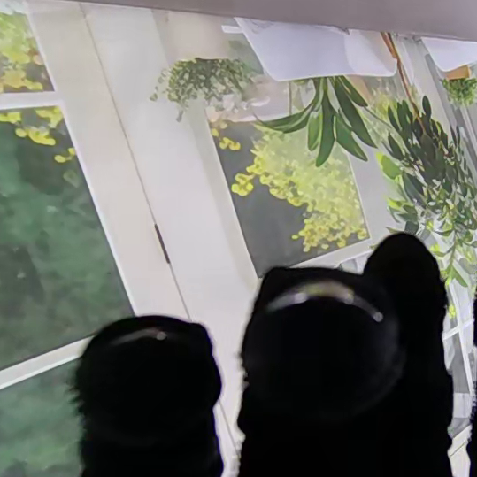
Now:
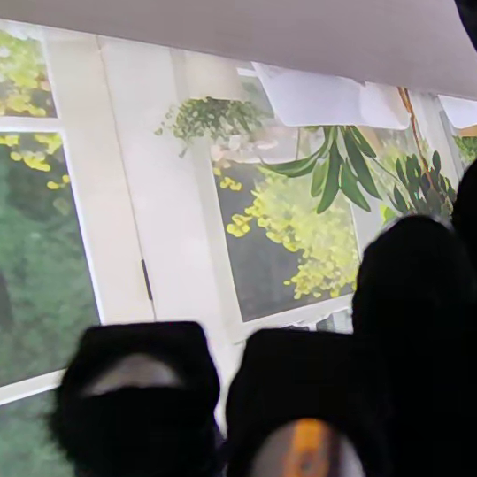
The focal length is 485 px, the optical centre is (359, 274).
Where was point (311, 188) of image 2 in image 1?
[307, 142]
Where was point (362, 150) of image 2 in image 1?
[353, 100]
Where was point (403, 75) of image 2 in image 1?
[389, 18]
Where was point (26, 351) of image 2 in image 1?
[59, 320]
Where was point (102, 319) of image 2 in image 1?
[125, 285]
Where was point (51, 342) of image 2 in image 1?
[82, 309]
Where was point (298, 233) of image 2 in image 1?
[300, 187]
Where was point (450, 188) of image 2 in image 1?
[442, 132]
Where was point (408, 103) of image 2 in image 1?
[393, 49]
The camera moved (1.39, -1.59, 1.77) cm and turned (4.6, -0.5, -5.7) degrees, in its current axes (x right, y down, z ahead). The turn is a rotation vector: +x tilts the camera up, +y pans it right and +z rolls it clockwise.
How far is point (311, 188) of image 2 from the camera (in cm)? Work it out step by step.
Match in image 1: (307, 142)
Lens distortion: small
Corrected for the turn = (307, 142) rotated by (-4.6, 0.5, 5.7) degrees = (323, 179)
Shift in x = 323 - 311 = 12 px
Pixels from centre = 323 - 359 = -36 px
Depth = (focal length * move right - pixels from centre * move ahead) / shift = (485 * 1.39 - (-36) * 1.77) / 12 = (674.15 - (-63.72)) / 12 = 737.87 / 12 = 61.5 cm
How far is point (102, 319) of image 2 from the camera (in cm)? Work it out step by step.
Match in image 1: (125, 285)
Lens distortion: small
Corrected for the turn = (125, 285) rotated by (-4.6, 0.5, 5.7) degrees = (128, 301)
Shift in x = 128 - 102 = 26 px
Pixels from centre = 128 - 359 = -231 px
Depth = (focal length * move right - pixels from centre * move ahead) / shift = (485 * 1.39 - (-231) * 1.77) / 26 = (674.15 - (-408.87)) / 26 = 1083.02 / 26 = 41.7 cm
